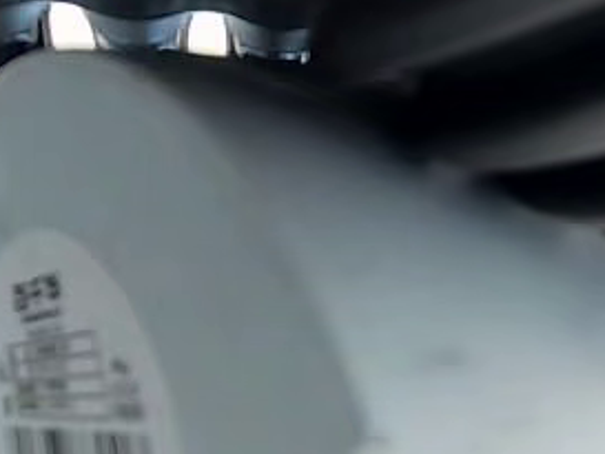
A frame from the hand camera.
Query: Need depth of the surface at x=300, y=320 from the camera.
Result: 56 millimeters
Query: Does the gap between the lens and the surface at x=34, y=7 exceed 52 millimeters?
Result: yes
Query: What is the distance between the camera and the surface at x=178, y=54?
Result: 74 millimeters
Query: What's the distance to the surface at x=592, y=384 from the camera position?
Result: 62 millimeters
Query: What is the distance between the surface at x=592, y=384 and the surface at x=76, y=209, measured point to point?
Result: 57 millimeters
